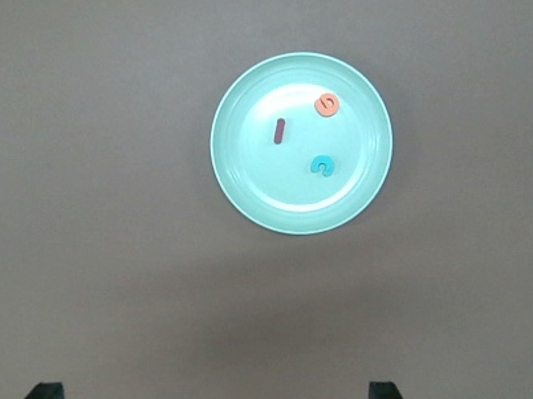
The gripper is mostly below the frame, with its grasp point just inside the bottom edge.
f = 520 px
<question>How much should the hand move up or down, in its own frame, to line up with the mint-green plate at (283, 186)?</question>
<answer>Up: 4.0 cm</answer>
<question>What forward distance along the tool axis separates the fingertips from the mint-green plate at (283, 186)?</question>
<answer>Around 42.3 cm</answer>
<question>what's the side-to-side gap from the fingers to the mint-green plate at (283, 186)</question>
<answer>Right: 4.6 cm</answer>
